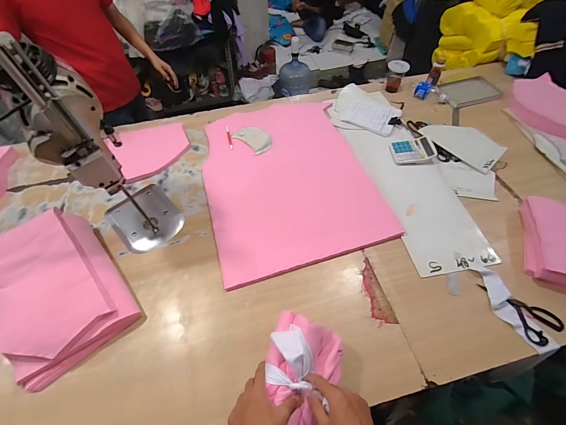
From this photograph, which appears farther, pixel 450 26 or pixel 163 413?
pixel 450 26

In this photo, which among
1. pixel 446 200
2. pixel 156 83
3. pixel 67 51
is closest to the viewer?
pixel 446 200

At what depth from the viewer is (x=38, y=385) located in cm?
66.2

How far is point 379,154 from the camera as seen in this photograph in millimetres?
1107

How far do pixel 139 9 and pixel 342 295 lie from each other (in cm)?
221.8

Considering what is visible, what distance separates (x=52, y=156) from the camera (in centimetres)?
57.1

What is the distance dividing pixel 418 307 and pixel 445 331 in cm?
8.3

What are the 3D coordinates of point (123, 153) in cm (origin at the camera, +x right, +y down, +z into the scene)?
(-63.6, -23.7, 110.8)

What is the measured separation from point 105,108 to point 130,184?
61.9 cm

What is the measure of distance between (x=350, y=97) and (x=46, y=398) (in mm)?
1516

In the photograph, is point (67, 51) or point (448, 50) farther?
point (448, 50)

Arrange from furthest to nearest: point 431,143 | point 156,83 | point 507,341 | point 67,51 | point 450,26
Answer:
1. point 156,83
2. point 450,26
3. point 67,51
4. point 431,143
5. point 507,341

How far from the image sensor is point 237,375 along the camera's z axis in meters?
0.677

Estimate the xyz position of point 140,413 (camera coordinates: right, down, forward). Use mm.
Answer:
(-329, 464, 641)

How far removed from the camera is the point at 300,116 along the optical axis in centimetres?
125.3

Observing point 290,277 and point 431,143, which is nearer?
point 290,277

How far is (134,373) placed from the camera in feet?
2.250

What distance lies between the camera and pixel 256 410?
0.489 metres

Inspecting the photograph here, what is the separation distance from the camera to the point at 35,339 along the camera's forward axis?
26.74 inches

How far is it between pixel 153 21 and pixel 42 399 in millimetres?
2179

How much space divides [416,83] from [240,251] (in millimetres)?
1205

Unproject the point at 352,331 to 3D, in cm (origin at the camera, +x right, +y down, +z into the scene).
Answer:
(18.2, 31.2, 72.6)

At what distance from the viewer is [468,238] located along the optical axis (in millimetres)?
862
